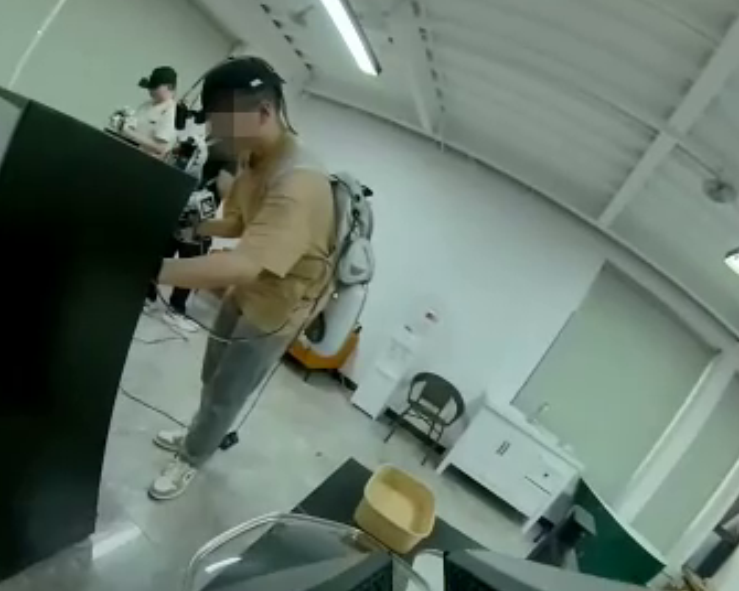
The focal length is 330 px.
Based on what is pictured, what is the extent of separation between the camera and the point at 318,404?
2.68 metres

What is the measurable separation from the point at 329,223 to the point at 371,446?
1.96 metres

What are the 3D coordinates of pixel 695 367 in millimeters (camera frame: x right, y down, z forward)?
(3392, 525, 2462)

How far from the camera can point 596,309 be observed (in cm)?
291.6

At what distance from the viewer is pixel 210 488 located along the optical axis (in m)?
1.24

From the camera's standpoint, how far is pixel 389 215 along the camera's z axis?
372.8 centimetres

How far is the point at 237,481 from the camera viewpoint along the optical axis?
53.45 inches

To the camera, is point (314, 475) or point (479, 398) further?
point (479, 398)

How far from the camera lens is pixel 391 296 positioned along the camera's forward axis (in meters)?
3.55

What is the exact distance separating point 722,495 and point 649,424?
51.15 inches

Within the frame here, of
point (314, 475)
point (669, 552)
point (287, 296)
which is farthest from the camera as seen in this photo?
point (669, 552)

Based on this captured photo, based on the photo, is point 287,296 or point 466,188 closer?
point 287,296

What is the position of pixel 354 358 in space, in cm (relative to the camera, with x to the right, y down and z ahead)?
(-17.4, 66.5, 354.9)

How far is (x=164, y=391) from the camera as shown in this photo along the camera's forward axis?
5.680 ft

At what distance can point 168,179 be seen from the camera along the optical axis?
24.69 inches

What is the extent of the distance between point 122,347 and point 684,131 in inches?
103.46

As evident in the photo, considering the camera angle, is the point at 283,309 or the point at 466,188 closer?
the point at 283,309

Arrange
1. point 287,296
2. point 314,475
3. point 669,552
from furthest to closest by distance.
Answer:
point 669,552, point 314,475, point 287,296

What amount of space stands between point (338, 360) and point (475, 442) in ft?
5.33

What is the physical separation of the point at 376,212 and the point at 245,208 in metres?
2.84

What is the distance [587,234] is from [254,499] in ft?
11.90

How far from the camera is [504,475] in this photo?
7.963 ft

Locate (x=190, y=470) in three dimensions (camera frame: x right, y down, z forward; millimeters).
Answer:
(-769, 675, 1188)
